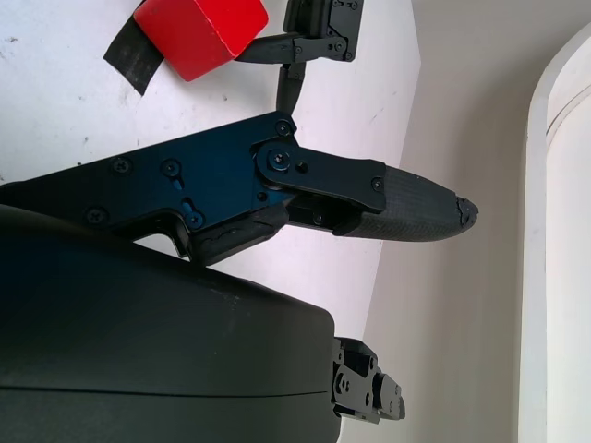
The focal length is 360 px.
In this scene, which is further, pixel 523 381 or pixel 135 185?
pixel 523 381

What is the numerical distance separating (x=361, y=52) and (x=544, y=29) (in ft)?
2.789

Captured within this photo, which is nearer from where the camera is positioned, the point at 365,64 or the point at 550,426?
the point at 365,64

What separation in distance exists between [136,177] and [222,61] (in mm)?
168

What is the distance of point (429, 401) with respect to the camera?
84.3 centimetres

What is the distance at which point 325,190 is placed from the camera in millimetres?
89

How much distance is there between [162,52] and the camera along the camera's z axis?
0.223m

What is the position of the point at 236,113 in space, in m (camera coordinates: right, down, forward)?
(-0.056, -0.092, 0.305)

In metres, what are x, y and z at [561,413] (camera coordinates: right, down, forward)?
(0.507, 0.374, 0.705)

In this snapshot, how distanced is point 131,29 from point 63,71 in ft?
0.172

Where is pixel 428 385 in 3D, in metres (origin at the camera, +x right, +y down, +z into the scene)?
(0.296, 0.386, 0.855)

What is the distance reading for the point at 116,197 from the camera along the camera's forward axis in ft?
0.242

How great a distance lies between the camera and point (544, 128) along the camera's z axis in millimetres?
788

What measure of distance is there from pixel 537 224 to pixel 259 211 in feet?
2.553

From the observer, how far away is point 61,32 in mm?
179

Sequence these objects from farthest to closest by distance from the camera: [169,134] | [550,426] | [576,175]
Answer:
[576,175] > [550,426] > [169,134]

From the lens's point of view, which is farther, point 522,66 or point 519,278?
point 522,66

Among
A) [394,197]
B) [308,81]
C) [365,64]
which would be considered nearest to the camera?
[394,197]

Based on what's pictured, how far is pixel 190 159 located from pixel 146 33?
180 millimetres

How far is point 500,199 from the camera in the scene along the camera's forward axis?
0.954 meters

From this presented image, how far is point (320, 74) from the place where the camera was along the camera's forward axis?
44.0 centimetres

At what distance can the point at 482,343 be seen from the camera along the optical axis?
852mm

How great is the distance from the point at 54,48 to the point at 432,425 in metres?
0.944
